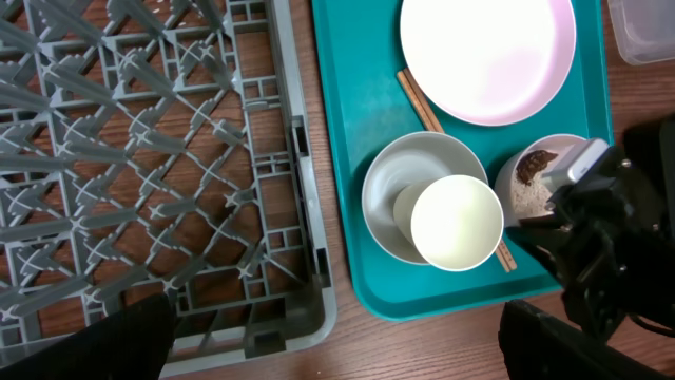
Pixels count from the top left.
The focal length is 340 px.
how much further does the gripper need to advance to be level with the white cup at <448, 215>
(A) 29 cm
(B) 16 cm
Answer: (B)
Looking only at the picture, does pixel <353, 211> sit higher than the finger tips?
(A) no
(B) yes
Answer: (B)
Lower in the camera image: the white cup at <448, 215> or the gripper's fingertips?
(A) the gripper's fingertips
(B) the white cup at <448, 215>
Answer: (A)
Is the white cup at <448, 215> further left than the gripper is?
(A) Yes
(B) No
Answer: (B)
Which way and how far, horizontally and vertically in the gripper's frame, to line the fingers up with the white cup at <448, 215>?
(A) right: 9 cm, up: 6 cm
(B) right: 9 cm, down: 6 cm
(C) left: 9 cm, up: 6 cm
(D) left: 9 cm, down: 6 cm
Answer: (B)
